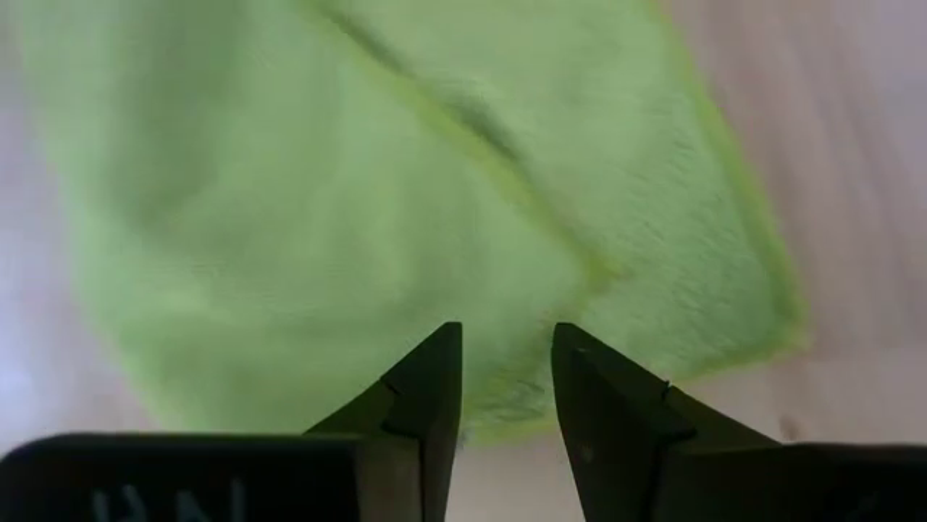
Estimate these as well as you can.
The lime green towel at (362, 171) appears at a camera distance of 0.135 m.
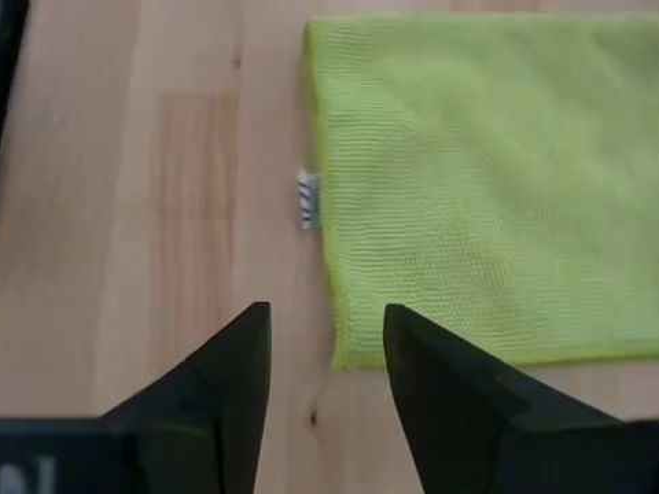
The green towel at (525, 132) appears at a camera distance of 0.191 m.
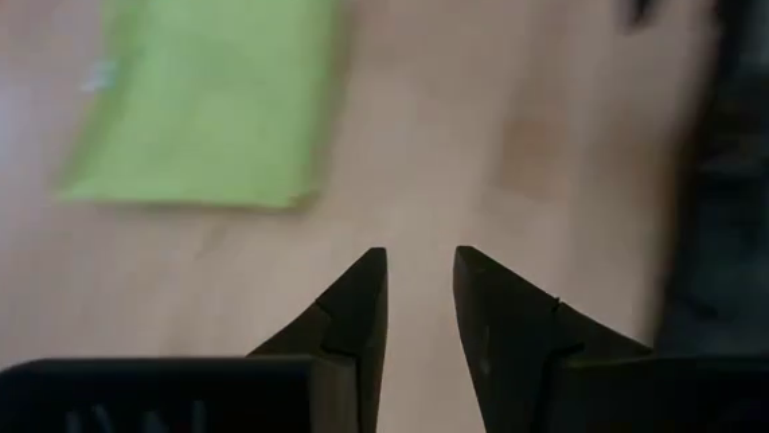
The lime green towel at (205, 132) appears at a camera distance of 0.273 m.
